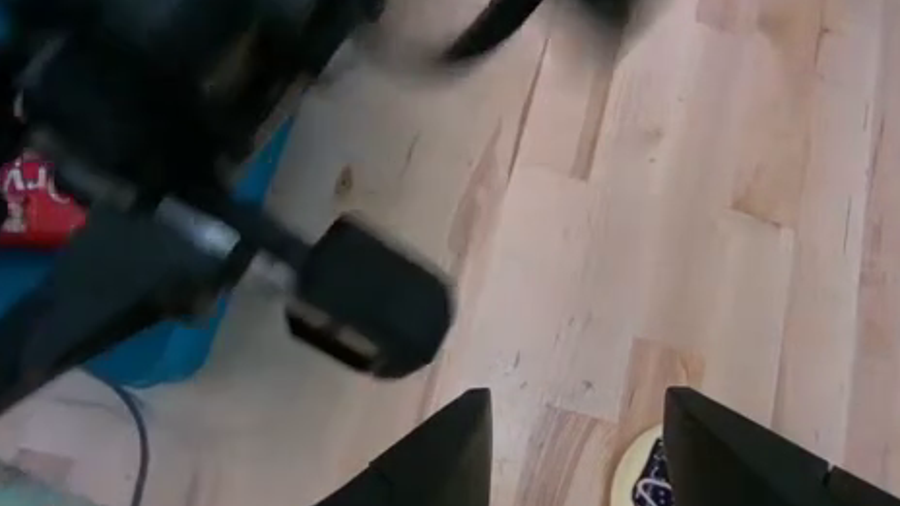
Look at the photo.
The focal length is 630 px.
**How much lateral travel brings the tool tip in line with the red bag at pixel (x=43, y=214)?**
Estimate: 8.8 in to the left.

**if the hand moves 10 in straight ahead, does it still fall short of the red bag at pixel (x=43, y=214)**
no

